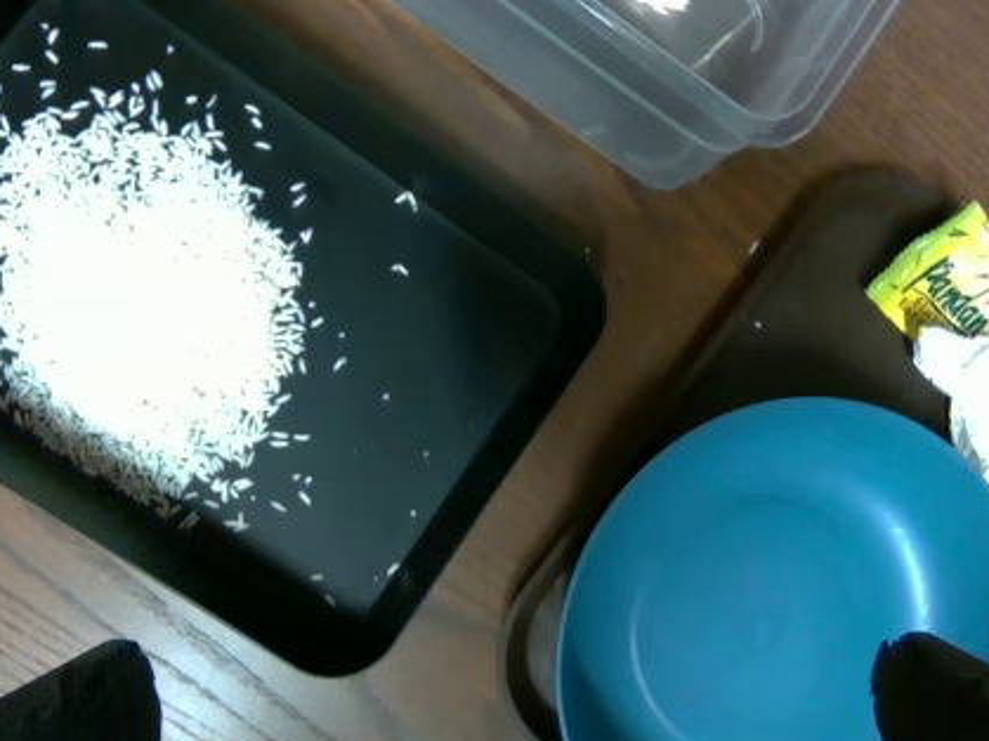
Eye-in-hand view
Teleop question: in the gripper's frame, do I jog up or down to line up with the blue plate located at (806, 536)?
For pointing at the blue plate located at (806, 536), the required vertical shift in gripper coordinates is down.
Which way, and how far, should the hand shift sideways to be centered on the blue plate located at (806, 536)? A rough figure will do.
Measured left/right from the fingertips, the blue plate located at (806, 536) sits 5 inches to the right.
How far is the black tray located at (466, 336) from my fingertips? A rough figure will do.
From the end effector fingertips to the black tray located at (466, 336) it is 9 inches.
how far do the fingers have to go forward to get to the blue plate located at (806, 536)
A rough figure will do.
To be level with the blue plate located at (806, 536), the gripper must still advance 8 inches.
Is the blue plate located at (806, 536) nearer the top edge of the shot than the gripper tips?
Yes.
